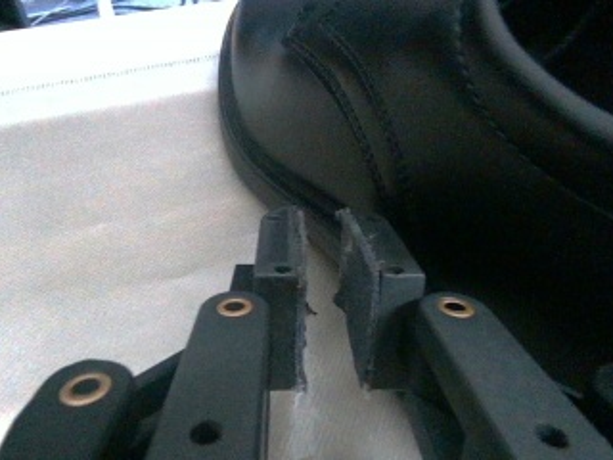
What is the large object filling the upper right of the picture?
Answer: A black shoe
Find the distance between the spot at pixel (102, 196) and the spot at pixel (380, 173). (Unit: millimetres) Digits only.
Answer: 112
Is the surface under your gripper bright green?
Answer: No, the surface is a pale cream or off-white colour.
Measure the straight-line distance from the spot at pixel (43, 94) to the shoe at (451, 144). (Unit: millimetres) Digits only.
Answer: 197
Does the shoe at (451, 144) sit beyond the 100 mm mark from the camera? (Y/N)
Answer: N
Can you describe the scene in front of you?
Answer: A black leather-look shoe with visible stitching rests on a pale cloth-like surface. My dark gripper jaws reach in from the bottom of the view, close to the side of the shoe.
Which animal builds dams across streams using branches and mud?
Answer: A beaver
